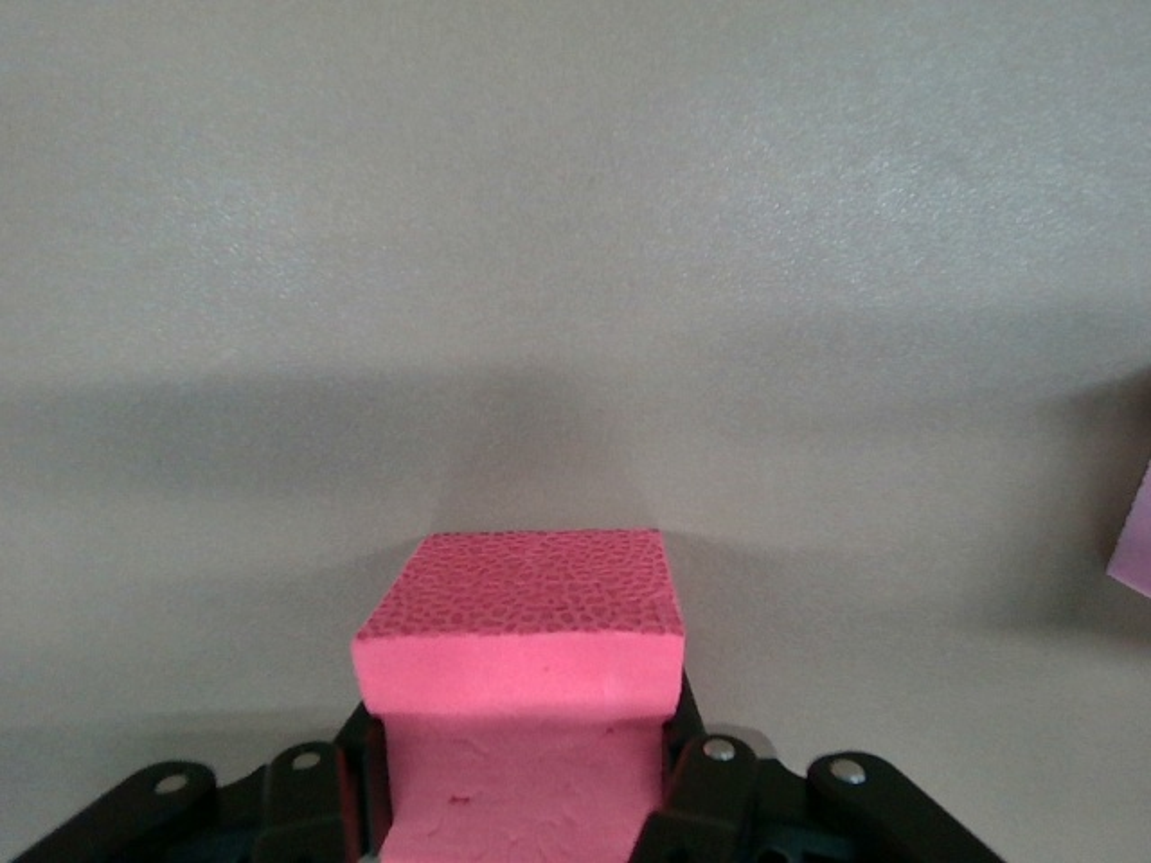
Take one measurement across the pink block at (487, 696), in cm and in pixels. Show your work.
Real size ≈ 5.5 cm
Edge pixels: (364, 696), (677, 696)
Size in the image = 677 - 364 = 313 px
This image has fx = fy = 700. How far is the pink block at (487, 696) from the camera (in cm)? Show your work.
Depth = focal length · real size / size in the image = 700 · 5.5 / 313 = 12.3 cm
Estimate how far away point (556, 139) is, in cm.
16.2
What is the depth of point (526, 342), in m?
0.17
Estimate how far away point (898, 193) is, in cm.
16.1
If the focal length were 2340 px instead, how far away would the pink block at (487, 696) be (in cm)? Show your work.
Depth = focal length · real size / size in the image = 2340 · 5.5 / 313 = 41.1 cm
